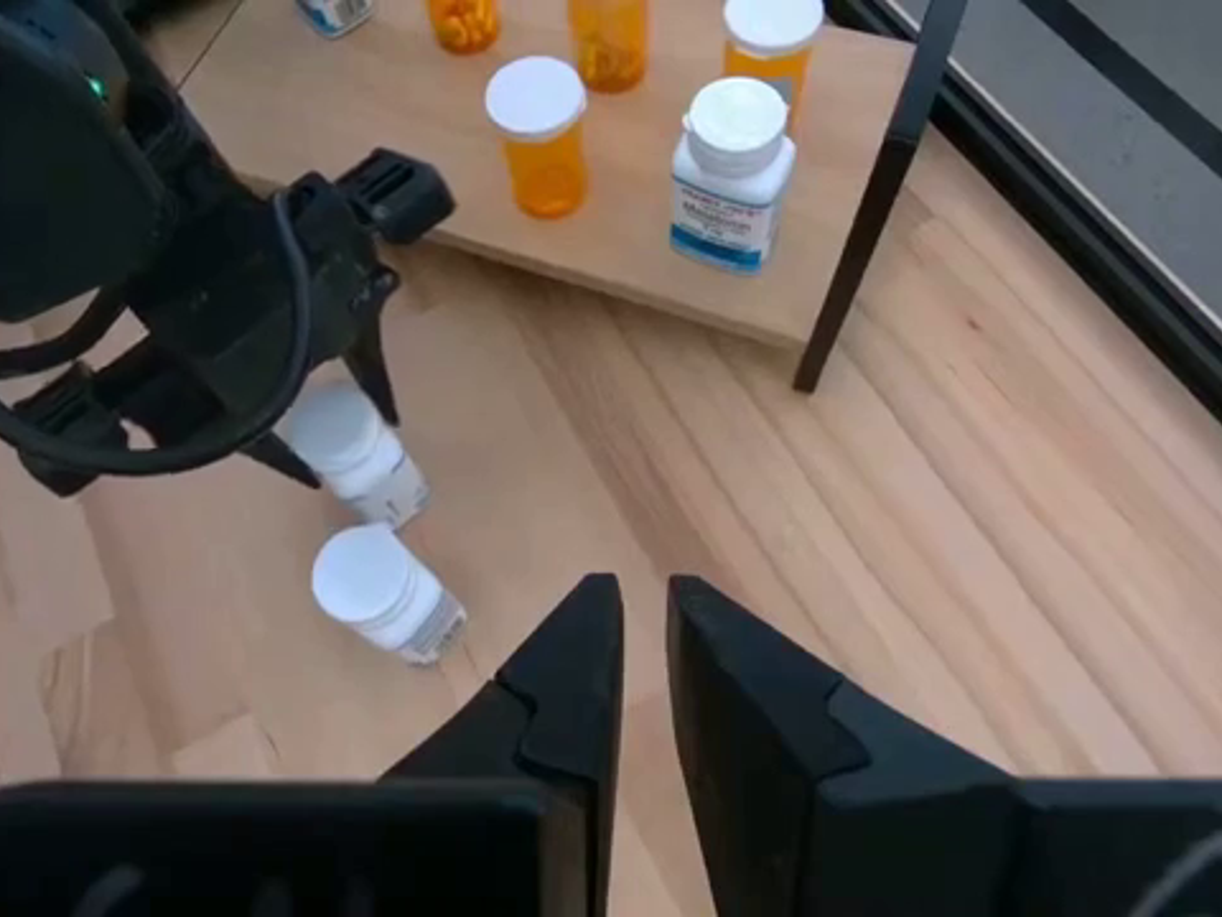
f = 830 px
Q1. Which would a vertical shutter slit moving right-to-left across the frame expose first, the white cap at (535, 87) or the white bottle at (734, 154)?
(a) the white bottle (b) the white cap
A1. a

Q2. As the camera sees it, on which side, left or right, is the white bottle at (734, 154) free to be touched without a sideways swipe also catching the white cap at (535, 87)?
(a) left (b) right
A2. b

